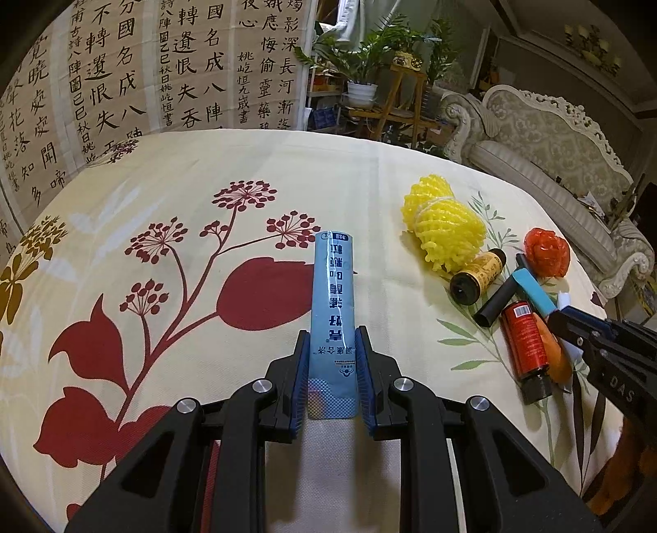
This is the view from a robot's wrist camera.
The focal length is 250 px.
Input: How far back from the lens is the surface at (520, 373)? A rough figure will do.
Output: 12cm.
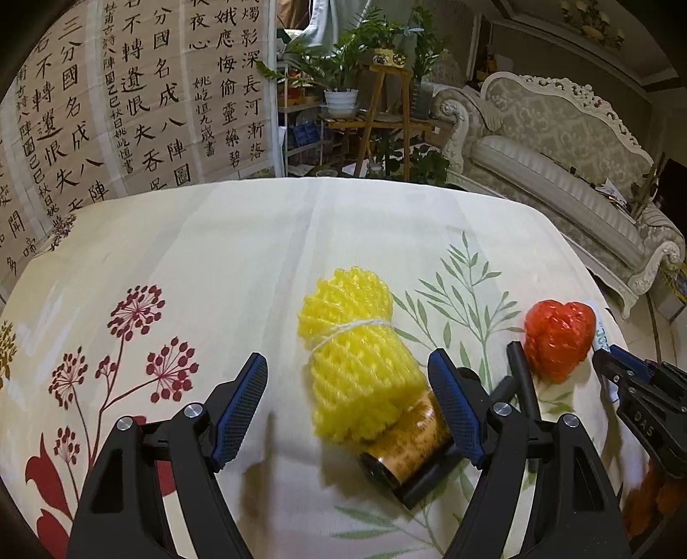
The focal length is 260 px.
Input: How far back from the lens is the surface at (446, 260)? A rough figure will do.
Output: 21cm.
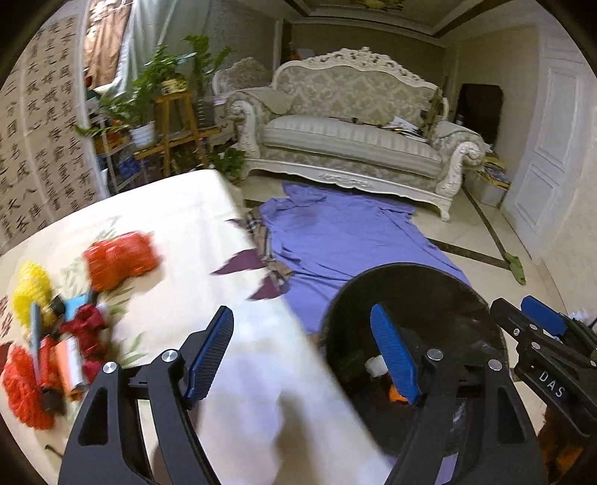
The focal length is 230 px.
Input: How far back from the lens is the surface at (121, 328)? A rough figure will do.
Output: 14cm.
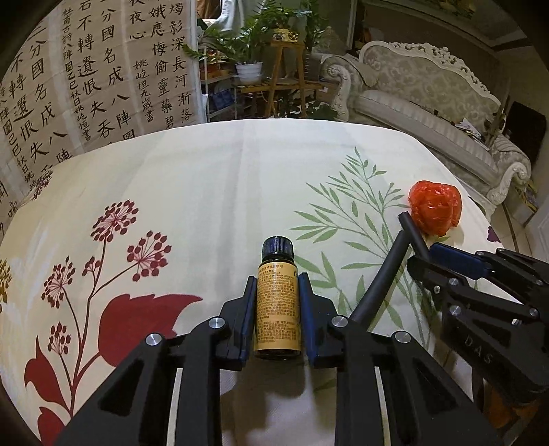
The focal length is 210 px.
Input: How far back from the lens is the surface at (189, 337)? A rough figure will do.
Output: 7cm.
